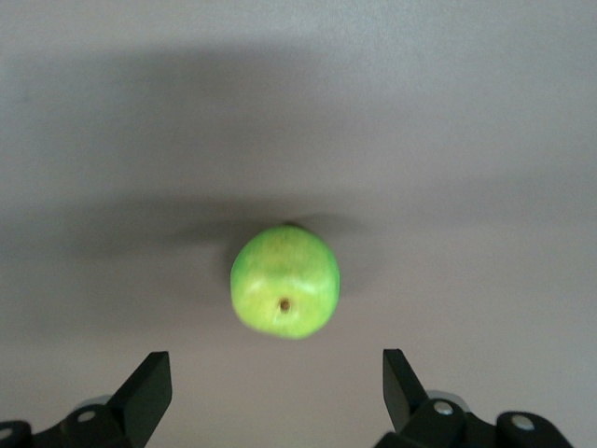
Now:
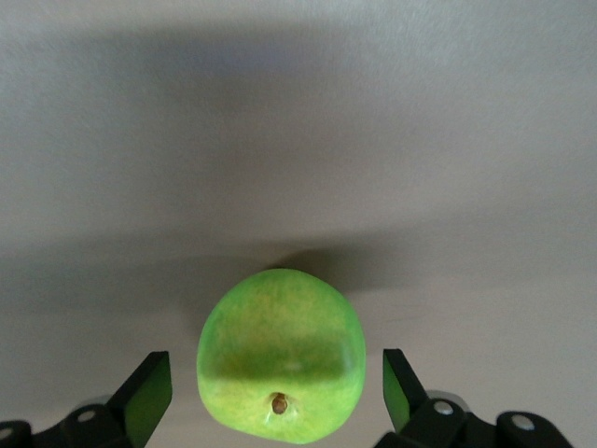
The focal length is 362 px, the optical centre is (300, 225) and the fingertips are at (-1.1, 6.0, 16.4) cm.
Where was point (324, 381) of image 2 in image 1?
[313, 286]
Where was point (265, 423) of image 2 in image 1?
[274, 321]
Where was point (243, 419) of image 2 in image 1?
[262, 315]
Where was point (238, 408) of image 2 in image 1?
[259, 305]
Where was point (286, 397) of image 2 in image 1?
[289, 300]
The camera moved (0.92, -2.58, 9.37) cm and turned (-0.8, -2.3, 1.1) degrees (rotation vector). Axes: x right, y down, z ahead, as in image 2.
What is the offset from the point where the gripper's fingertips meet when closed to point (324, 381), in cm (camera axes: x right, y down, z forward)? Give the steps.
Same point in image 1: (313, 286)
Lens distortion: small
Without the rotation = (313, 286) rotated by (0.8, 2.3, -1.1) degrees = (329, 281)
Parallax in y = 281 - 381 = -100 px
Pixels from centre = 281 - 225 = 56 px
Depth = (focal length × move down - pixels from centre × move ahead) / parallax = (362 × (-2.58) - 56 × 9.37) / (-100) = (-933.96 - 524.72) / (-100) = -1458.68 / (-100) = 14.6 cm
Right of the camera = (x - centre x) × depth / focal length = (324 - 300) × 14.6 / 362 = 1.0 cm
Down from the camera = (y - centre y) × depth / focal length = (381 - 225) × 14.6 / 362 = 6.3 cm
Offset = (right, down, depth) - fingertips = (1.0, 6.3, 14.6) - (-1.1, 6.0, 16.4) = (2.1, 0.3, -1.8) cm
If I closed now, would that point be between the fingertips? maybe
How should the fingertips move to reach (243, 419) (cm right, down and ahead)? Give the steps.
Same point in image 1: (262, 315)
Lens distortion: small
Without the rotation = (262, 315) rotated by (0.8, 2.3, -1.1) degrees = (278, 310)
Parallax in y = 310 - 419 = -109 px
Pixels from centre = 310 - 225 = 85 px
Depth = (focal length × move down - pixels from centre × move ahead) / parallax = (362 × (-2.58) - 85 × 9.37) / (-109) = (-933.96 - 796.45) / (-109) = -1730.41 / (-109) = 15.9 cm
Right of the camera = (x - centre x) × depth / focal length = (243 - 300) × 15.9 / 362 = -2.5 cm
Down from the camera = (y - centre y) × depth / focal length = (419 - 225) × 15.9 / 362 = 8.5 cm
Offset = (right, down, depth) - fingertips = (-2.5, 8.5, 15.9) - (-1.1, 6.0, 16.4) = (-1.4, 2.5, -0.5) cm
If I closed now, would that point be between the fingertips? no
